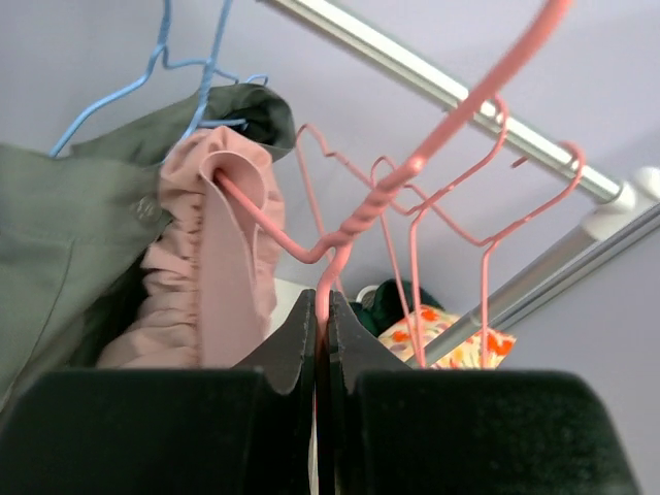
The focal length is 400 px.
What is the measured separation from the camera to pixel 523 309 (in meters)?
0.941

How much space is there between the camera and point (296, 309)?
12.6cm

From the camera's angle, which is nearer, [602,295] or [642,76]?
[642,76]

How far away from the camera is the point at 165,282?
0.263 metres

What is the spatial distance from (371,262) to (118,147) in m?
0.539

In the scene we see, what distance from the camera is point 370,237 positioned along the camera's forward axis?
2.413ft

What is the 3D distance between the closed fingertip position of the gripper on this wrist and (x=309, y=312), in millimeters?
29

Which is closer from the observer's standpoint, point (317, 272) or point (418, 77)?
point (418, 77)

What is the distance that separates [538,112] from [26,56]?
0.678 meters

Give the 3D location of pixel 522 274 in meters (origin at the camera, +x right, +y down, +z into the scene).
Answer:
(0.182, 0.022, 0.382)

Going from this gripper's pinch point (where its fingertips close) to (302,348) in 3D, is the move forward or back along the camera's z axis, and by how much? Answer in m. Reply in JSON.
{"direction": "back", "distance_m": 0.060}

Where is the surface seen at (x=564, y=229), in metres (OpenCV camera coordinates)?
(0.443, -0.041, 0.758)

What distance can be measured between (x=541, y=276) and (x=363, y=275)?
1.531ft

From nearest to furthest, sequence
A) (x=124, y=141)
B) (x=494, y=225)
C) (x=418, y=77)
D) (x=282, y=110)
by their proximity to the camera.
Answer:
(x=418, y=77) < (x=124, y=141) < (x=282, y=110) < (x=494, y=225)

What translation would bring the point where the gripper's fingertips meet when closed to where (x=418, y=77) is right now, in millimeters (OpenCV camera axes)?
(53, -121, 86)

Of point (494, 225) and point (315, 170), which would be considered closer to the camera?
point (315, 170)

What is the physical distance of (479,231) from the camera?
0.746 meters

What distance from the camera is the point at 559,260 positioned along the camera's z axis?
351 millimetres

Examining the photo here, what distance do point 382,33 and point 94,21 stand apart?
39.9 centimetres

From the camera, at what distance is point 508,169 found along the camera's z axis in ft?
2.125

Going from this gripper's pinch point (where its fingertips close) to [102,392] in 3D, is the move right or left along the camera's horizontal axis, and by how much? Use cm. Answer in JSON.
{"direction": "left", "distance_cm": 1.7}

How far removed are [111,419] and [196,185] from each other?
0.776 ft

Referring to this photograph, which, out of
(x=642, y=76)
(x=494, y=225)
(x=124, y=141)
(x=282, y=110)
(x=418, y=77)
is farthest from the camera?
(x=494, y=225)

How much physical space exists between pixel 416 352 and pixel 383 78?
0.396 meters

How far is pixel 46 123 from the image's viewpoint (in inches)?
21.03

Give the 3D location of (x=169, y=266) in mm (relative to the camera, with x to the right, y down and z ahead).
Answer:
(-106, 10, 263)

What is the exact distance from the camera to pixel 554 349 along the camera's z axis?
0.866m
